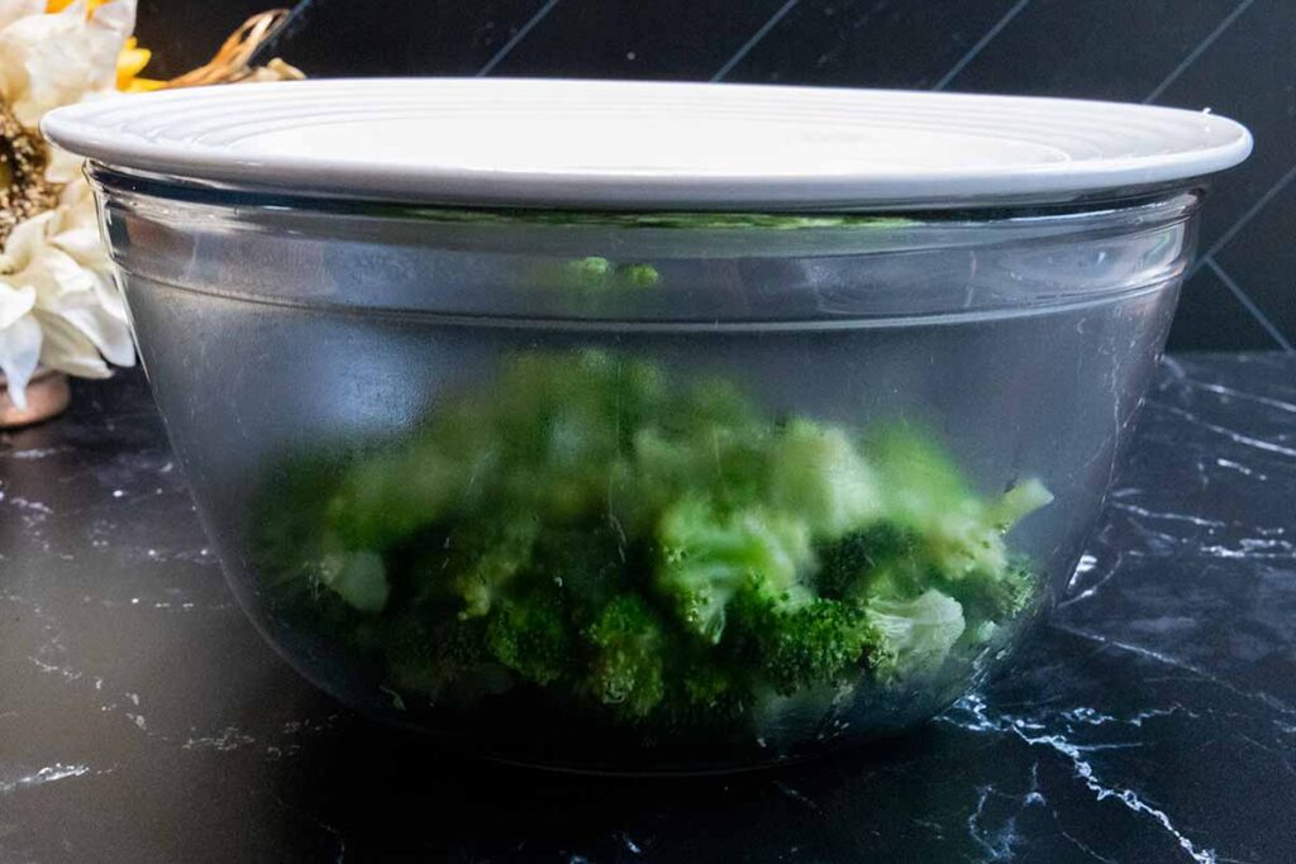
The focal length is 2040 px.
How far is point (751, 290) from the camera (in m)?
0.384
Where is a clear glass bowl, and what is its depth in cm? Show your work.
Position in the image: (644, 448)
Edge pixels: (170, 433), (1111, 456)
Size in the image = sqrt((1111 - 170)**2 + (456 - 433)**2) = 941 px
Actual size ~ 18.5 cm
Distance from the camera = focal length * actual size / size in the image = 2040 * 18.5 / 941 = 40.1 cm
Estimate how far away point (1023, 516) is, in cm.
42.7
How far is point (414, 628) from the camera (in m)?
0.415
